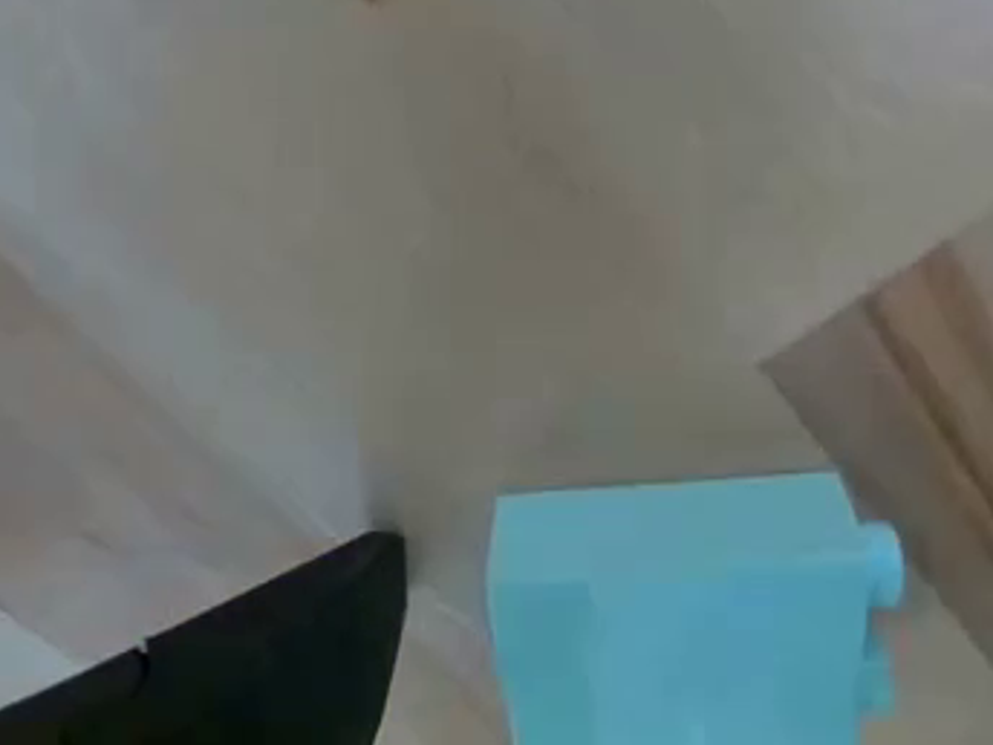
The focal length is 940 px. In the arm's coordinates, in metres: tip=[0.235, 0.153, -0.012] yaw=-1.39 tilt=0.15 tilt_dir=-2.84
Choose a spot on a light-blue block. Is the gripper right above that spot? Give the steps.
Light-blue block: pixel (688, 593)
Spot straight below the gripper: (726, 573)
Error right in the picture ≈ -0.006 m
Error up in the picture ≈ 0.007 m, after correcting for the viewing angle (in raw pixels, the point is below the landing spot)
Picture right, in the arm's axes = (cos(yaw), sin(yaw)) = (cos(-1.39), sin(-1.39)) = (0.180, -0.984)
Picture up, in the arm's axes = (-sin(yaw), cos(yaw)) = (0.984, 0.180)
Move = error right × picture right + error up × picture up = -0.006 × (0.180, -0.984) + 0.007 × (0.984, 0.180) = (0.006, 0.007) m
Target = tip + move = (0.235, 0.153) + (0.006, 0.007) = (0.241, 0.160) m
Distance to move = √(0.006² + 0.007²) = 0.009 m
Lined up (within 0.02 m)? 0.009 < 0.02, so yes
